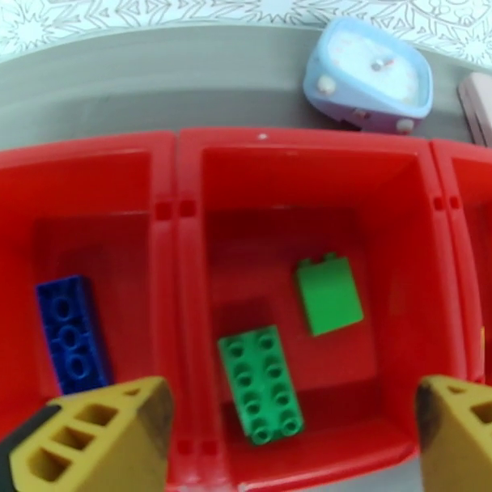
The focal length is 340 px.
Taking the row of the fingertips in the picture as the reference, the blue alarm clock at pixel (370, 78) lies above it.
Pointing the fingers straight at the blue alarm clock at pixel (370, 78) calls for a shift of 5.7cm to the right and 8.5cm up.
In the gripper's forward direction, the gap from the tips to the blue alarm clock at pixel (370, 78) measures 18.1cm.
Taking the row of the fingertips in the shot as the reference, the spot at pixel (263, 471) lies below it.
